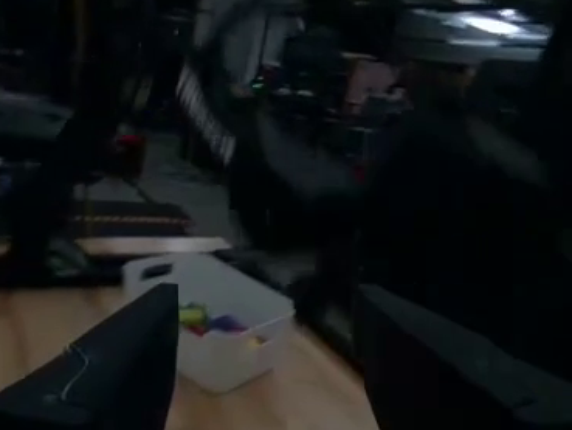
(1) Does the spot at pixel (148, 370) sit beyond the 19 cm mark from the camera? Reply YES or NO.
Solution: NO.
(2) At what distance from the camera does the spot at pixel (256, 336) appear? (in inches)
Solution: 22.0
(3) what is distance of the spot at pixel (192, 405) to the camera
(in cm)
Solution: 52.1
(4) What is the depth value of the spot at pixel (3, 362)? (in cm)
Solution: 50.5
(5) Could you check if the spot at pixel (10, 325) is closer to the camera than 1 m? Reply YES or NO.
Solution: YES.
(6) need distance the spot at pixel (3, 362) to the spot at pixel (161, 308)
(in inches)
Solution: 20.5
